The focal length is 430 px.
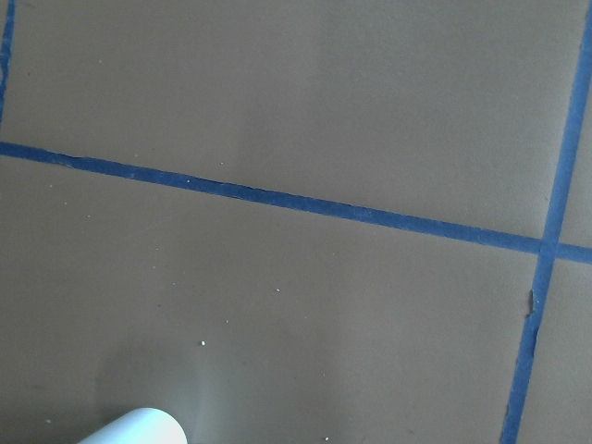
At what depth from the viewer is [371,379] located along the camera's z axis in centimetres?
29.2

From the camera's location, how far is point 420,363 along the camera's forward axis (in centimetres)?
28.9

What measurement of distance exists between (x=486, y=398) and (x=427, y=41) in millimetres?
241

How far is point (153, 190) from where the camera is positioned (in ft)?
1.003

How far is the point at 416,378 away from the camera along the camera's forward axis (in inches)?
11.38

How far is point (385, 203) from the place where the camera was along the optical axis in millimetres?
289

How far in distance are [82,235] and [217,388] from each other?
0.486ft

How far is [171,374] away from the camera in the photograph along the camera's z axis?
12.09 inches

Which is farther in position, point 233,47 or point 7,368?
point 7,368

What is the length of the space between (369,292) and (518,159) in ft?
0.430

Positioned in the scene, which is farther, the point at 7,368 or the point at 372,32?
the point at 7,368

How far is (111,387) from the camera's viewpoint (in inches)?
12.28

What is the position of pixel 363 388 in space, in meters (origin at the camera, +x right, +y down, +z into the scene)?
(0.045, 0.115, 0.293)

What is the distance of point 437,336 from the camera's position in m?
0.287

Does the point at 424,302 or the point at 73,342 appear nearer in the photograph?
the point at 424,302

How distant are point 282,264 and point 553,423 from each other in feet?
0.682

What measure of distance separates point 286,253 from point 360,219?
0.184 feet

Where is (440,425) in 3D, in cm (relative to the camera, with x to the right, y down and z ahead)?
(9.7, 13.9, 28.8)

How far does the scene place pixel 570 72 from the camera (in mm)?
275

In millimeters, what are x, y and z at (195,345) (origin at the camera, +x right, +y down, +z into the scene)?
(-72, 89, 305)

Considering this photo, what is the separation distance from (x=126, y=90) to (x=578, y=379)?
366 millimetres
